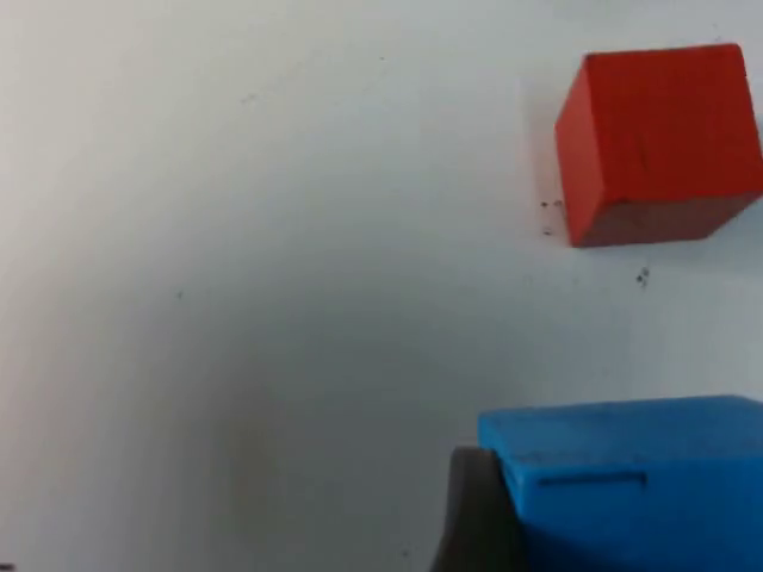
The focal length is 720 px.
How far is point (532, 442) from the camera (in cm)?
10.8
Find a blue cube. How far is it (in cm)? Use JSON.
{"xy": [632, 478], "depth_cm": 9.3}
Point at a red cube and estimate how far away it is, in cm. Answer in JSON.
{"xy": [656, 143], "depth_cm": 22.0}
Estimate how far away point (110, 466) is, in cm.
26.0
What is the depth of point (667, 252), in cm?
26.5
